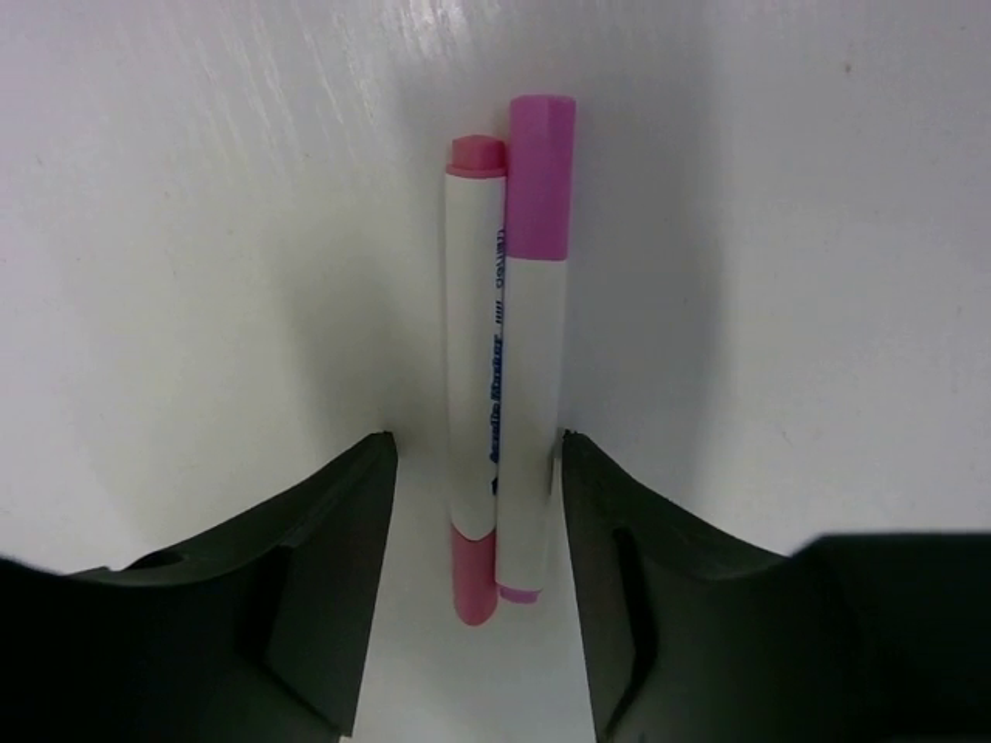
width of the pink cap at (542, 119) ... 0.012 m.
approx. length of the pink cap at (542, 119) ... 0.030 m.
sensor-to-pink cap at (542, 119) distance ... 0.111 m.
